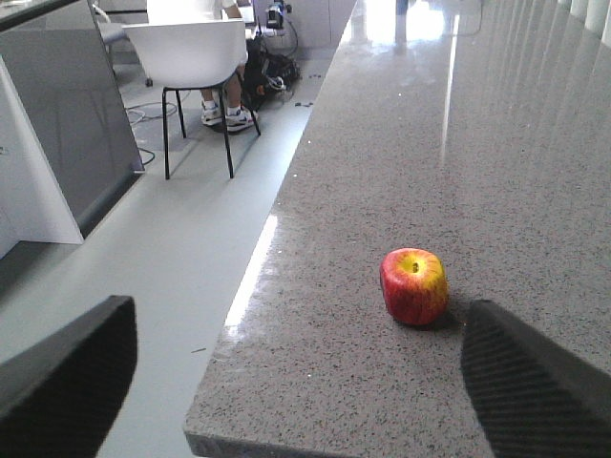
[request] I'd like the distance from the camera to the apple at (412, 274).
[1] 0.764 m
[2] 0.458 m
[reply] [2]
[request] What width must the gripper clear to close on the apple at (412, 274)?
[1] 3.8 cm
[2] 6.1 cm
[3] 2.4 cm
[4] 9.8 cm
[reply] [2]
